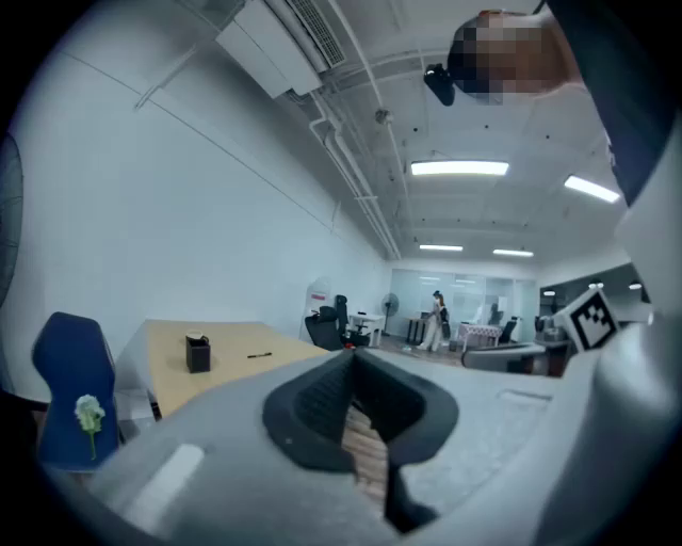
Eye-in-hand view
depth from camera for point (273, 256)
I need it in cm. I'd say 163.7 centimeters.
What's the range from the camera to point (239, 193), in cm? Roughly 120.3 centimeters.
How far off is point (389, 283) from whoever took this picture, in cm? Estimated at 555.9 centimeters.
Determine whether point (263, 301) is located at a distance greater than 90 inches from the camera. No
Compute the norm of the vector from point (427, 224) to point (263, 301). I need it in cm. Approximately 495.1 centimeters.
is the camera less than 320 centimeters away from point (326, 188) Yes
